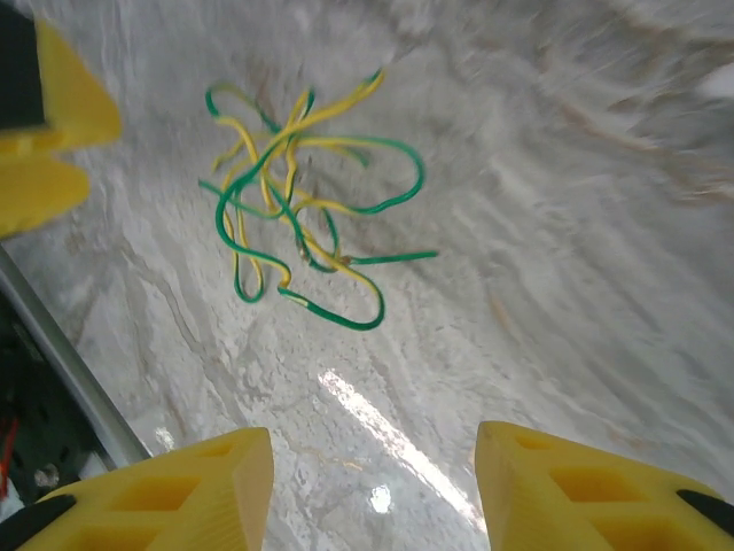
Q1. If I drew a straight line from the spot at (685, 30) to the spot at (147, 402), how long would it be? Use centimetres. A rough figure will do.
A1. 31

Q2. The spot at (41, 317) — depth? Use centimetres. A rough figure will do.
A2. 32

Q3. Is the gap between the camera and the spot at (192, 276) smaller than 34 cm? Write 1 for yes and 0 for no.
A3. 1

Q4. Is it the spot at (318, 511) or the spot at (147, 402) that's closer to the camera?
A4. spot at (318, 511)

